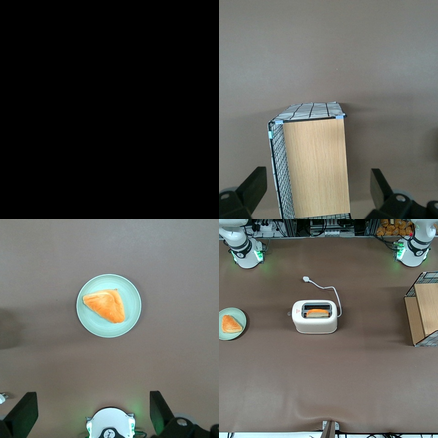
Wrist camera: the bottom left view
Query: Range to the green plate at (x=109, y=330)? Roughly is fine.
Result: 24 inches
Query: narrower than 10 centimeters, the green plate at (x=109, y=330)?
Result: no
